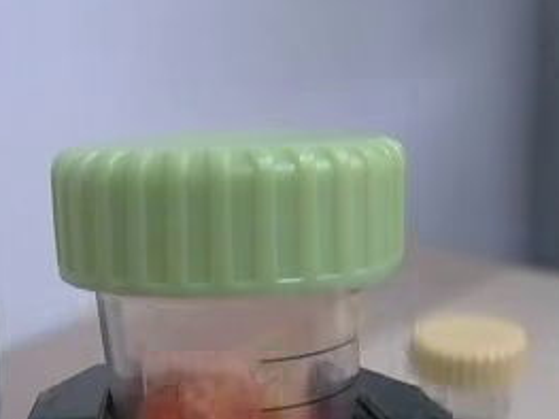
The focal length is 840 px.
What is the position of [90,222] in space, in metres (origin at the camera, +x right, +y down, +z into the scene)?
(-0.016, 0.001, 0.070)

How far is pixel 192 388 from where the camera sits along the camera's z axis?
7.5 centimetres

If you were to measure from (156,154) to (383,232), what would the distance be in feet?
0.07

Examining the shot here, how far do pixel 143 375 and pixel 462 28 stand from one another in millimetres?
873

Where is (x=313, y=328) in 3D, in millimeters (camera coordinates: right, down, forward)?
(3, 11, 76)

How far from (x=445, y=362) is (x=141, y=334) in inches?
7.53

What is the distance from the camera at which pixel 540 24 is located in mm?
1003

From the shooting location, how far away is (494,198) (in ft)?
3.25

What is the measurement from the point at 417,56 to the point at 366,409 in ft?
2.67

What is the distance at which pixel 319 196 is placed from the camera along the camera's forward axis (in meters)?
0.07

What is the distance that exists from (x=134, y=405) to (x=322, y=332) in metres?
0.02

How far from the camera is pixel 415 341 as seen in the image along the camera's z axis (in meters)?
0.26

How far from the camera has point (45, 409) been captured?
0.08 meters

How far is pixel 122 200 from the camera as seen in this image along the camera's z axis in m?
0.07

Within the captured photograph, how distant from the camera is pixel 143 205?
0.07 m

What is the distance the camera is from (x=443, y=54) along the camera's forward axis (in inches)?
35.13

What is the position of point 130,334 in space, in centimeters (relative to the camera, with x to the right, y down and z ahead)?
(-1.4, 1.1, 7.6)
